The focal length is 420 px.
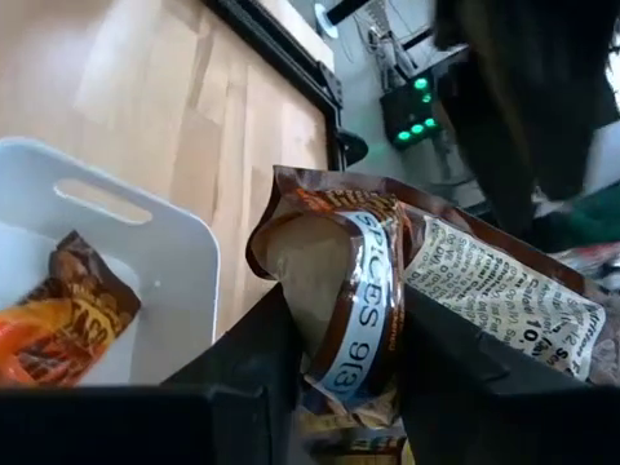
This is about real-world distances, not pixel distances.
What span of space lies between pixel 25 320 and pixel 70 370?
1.42 inches

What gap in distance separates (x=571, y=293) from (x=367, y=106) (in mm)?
3662

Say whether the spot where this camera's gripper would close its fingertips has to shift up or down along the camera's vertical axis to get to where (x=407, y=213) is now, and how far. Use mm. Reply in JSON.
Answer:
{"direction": "up", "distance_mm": 24}

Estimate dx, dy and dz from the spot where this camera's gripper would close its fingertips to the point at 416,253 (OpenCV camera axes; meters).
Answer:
(0.023, -0.013, 0.007)

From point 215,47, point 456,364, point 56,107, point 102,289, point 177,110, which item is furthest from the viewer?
point 215,47

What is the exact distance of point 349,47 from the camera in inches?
147.29

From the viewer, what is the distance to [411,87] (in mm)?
3826

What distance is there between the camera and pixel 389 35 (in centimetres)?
418.2

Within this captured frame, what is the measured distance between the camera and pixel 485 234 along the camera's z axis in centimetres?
12.7

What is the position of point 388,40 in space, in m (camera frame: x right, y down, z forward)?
(0.770, -1.898, 4.145)

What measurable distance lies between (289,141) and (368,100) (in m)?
3.36

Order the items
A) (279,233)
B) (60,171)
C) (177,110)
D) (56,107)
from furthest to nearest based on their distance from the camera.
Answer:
1. (177,110)
2. (56,107)
3. (60,171)
4. (279,233)

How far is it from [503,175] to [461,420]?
16.3 cm

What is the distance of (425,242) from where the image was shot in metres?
0.12

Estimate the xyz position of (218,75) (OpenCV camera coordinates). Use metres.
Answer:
(-0.105, -0.181, 0.476)

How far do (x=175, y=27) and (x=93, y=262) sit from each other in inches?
11.94

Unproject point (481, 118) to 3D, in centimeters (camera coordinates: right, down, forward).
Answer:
(8.3, -5.6, 20.6)

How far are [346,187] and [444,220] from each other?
0.127 ft

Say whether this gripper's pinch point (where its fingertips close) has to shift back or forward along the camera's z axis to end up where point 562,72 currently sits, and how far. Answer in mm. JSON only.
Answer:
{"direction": "forward", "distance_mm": 26}

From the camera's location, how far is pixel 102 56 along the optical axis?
1.141ft

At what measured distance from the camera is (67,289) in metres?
0.24

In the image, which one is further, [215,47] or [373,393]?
[215,47]

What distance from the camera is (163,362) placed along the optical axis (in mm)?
256

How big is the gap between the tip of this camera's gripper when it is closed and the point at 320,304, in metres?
0.03

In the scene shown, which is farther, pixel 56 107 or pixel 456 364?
pixel 56 107

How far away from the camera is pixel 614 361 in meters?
0.13

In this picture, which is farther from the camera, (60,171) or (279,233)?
(60,171)
